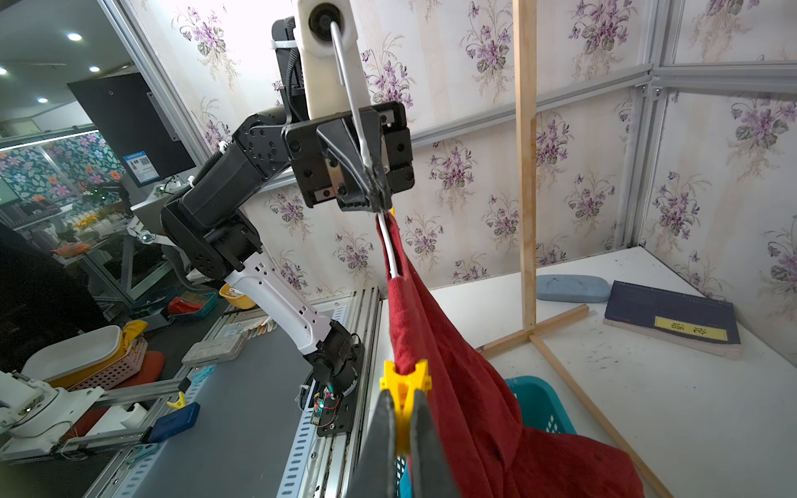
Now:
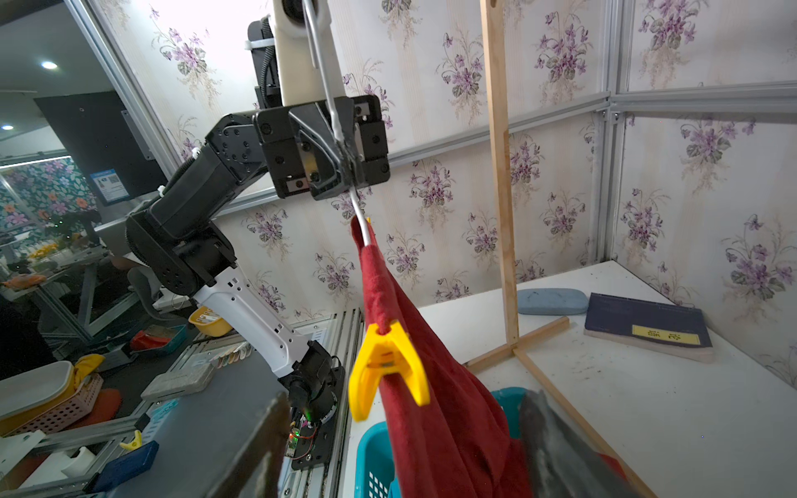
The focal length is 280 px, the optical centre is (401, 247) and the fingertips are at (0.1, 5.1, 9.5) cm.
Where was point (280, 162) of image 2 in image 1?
[308, 175]
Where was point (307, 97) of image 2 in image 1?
[333, 107]
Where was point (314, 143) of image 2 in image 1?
[342, 164]
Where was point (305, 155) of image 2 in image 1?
[332, 170]
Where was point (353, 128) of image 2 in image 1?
[379, 145]
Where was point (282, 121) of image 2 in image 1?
[310, 136]
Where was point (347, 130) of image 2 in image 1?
[374, 153]
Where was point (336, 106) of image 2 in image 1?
[363, 129]
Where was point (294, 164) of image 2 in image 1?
[322, 176]
